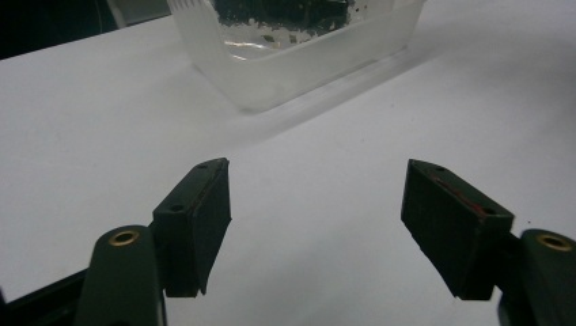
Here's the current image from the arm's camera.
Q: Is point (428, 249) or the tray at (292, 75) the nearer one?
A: Point (428, 249) is nearer.
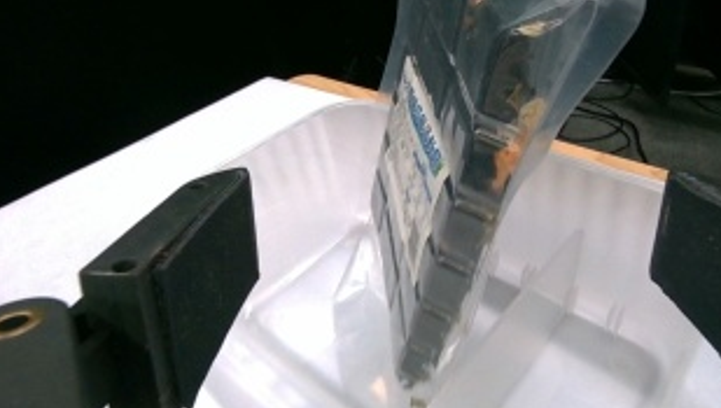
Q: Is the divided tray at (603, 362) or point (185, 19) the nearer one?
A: The divided tray at (603, 362) is nearer.
